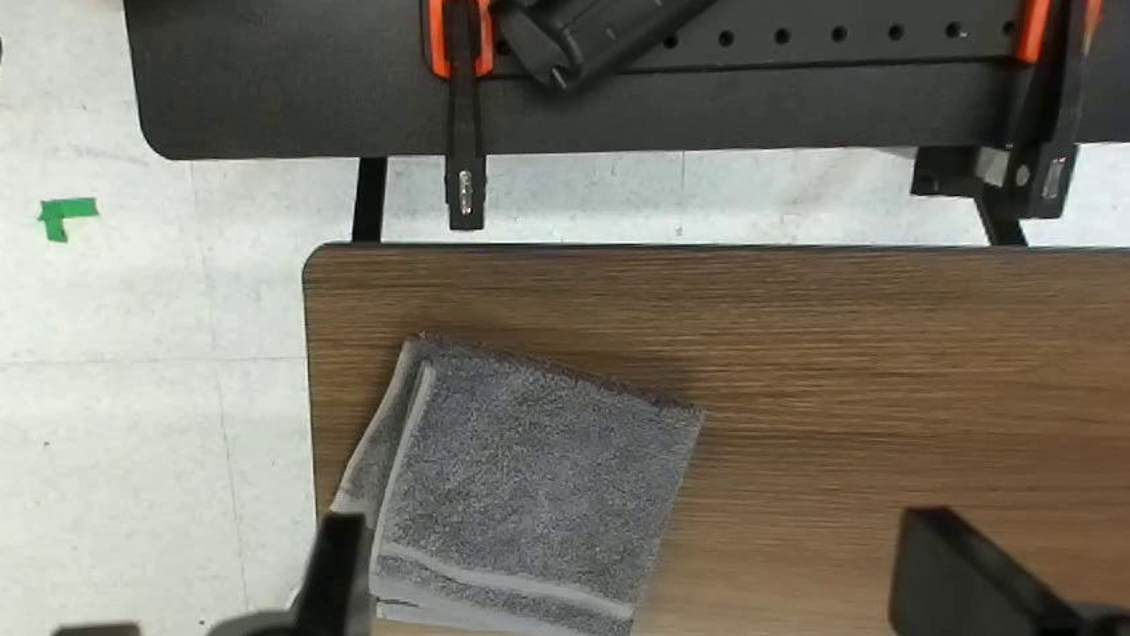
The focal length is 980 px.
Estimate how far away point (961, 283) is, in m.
0.537
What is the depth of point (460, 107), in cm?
46.0
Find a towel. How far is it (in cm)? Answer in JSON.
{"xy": [516, 468], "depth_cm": 55.2}
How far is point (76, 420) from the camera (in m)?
1.384
